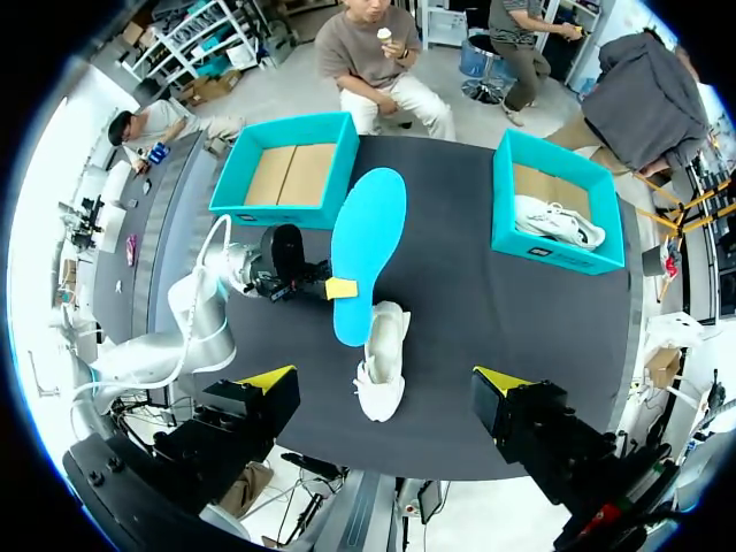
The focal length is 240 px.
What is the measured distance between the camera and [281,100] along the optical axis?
1.71m

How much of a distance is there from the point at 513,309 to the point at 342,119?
2.217 ft

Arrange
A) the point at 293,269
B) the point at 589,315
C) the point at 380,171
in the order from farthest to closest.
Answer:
the point at 589,315
the point at 293,269
the point at 380,171

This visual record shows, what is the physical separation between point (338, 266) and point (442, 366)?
38.2 cm

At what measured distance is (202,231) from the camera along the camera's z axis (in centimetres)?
68.1

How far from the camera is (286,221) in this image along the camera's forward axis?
1.921ft

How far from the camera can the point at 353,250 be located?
0.30 m

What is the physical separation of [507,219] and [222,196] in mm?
758

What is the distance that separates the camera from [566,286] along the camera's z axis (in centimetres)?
53.7

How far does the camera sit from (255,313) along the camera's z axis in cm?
61.8

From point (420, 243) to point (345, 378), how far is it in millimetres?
390

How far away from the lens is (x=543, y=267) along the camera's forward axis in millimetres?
551

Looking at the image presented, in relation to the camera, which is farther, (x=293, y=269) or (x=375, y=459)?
(x=375, y=459)

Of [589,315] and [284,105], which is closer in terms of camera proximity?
[589,315]

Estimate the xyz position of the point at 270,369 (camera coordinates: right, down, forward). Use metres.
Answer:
(-0.324, 0.243, 0.593)

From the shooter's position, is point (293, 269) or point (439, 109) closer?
point (293, 269)

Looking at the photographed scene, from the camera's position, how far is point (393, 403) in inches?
19.77

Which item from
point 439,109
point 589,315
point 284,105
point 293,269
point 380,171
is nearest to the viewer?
point 380,171

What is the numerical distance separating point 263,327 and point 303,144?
585 millimetres

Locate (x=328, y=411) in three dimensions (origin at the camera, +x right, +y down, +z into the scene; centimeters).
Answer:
(-15.3, 33.8, 56.4)

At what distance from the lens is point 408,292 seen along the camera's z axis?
58.1 centimetres

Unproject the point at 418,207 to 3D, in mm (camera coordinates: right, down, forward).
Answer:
(83, -197, 604)

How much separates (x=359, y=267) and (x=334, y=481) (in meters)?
1.18
